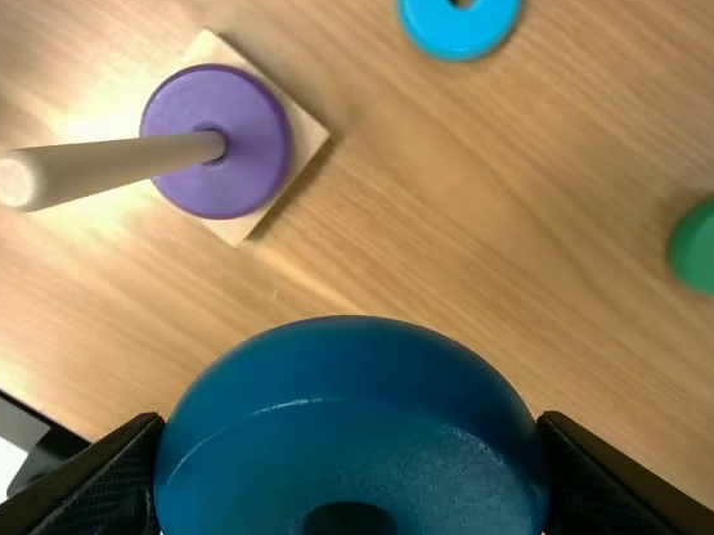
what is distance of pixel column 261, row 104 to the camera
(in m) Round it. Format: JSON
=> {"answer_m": 0.24}
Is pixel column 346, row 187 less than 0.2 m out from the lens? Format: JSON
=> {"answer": false}
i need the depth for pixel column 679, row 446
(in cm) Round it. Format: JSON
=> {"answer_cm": 34}
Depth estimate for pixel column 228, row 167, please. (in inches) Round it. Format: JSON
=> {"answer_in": 10}
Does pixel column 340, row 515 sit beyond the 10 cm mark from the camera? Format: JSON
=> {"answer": false}
